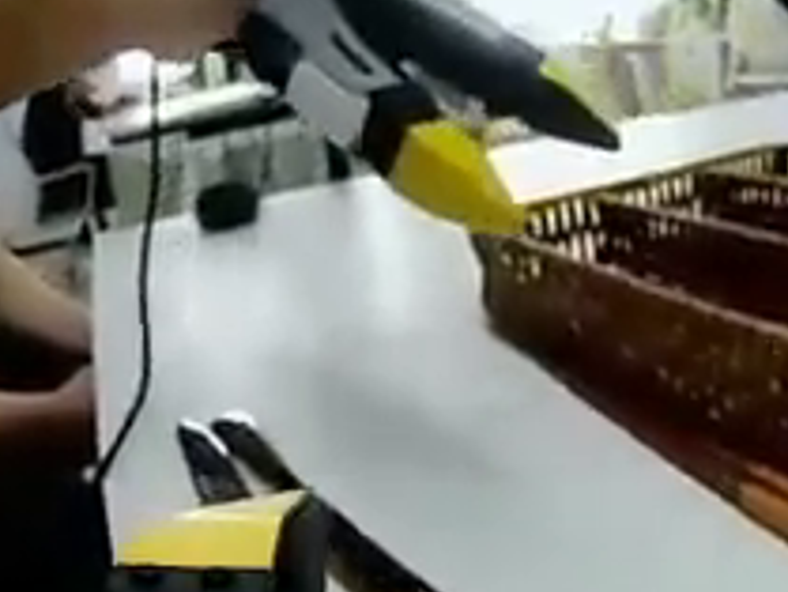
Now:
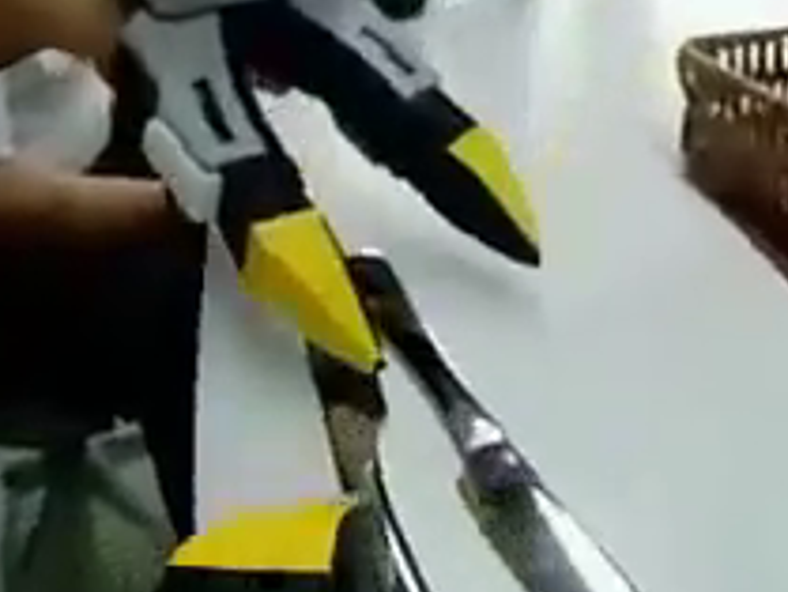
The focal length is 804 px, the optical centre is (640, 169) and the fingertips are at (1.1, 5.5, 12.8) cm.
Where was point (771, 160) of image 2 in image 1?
[558, 305]
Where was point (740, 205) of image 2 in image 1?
[538, 346]
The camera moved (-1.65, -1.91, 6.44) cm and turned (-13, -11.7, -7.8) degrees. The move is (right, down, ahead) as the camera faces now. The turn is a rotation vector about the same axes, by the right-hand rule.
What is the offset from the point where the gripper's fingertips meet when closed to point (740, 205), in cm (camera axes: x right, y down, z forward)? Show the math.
In image 1: (538, 346)
Lens distortion: too large to triangulate
Estimated depth ≈ 32.0 cm
Right of the camera = (x - centre x) · depth / focal length = (740 - 640) · 32.0 / 804 = 4.0 cm
Down from the camera = (y - centre y) · depth / focal length = (205 - 169) · 32.0 / 804 = 1.4 cm
From the fingertips = (right, down, depth) - fingertips = (4.0, 1.4, 32.0) - (1.1, 5.5, 12.8) = (2.9, -4.1, 19.2) cm
Between the fingers? no
